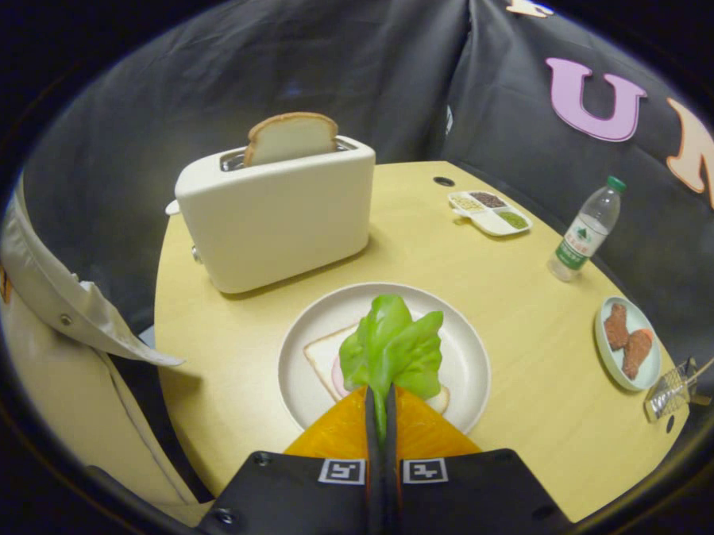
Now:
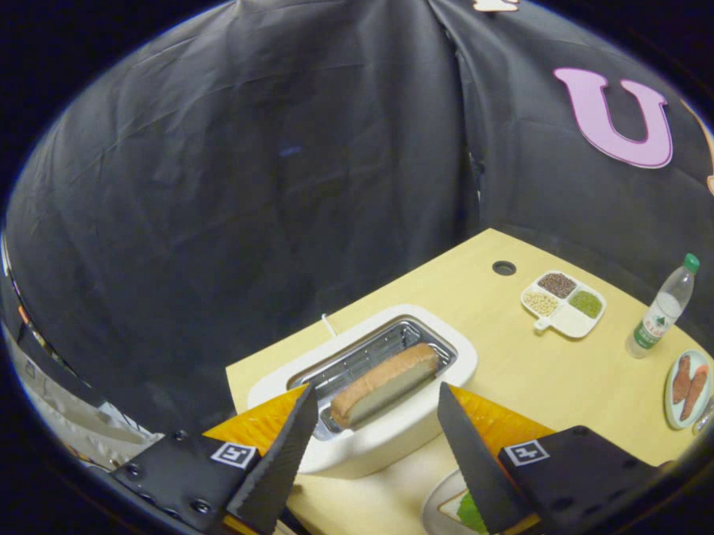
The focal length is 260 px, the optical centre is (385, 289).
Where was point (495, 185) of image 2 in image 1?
[461, 129]
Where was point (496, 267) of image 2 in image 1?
[437, 179]
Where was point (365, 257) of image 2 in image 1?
hidden
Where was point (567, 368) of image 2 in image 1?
[476, 253]
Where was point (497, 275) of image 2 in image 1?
[435, 183]
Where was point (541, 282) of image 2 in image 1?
[472, 194]
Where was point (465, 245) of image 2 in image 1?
[416, 163]
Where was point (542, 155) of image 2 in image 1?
[508, 111]
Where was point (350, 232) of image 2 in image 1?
hidden
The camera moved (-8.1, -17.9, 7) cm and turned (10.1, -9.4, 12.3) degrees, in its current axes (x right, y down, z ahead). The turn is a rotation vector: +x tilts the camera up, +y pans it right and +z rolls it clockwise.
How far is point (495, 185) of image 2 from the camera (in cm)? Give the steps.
In image 1: (461, 129)
Lens distortion: too large to triangulate
Depth by eye ≈ 66.1 cm
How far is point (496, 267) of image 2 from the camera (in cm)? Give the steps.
In image 1: (437, 179)
Lens distortion: too large to triangulate
Depth by eye ≈ 55.3 cm
